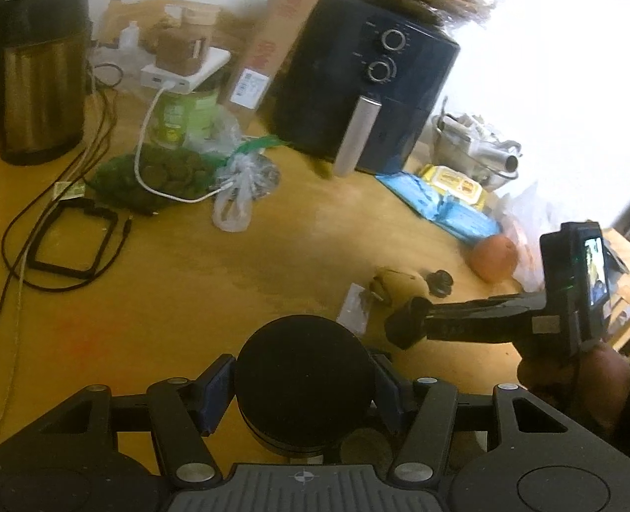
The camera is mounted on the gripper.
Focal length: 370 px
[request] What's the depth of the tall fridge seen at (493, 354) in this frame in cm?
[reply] This image doesn't seem to have a tall fridge in it.
[request] Distance between the spot at pixel (375, 47) and the yellow wooden table seen at (188, 266) please
Give it in cm.
[reply] About 39.6 cm
[request] Tell me the distance from the viewpoint to the spot at pixel (137, 200). Give it in cm.
[reply] About 40.0 cm
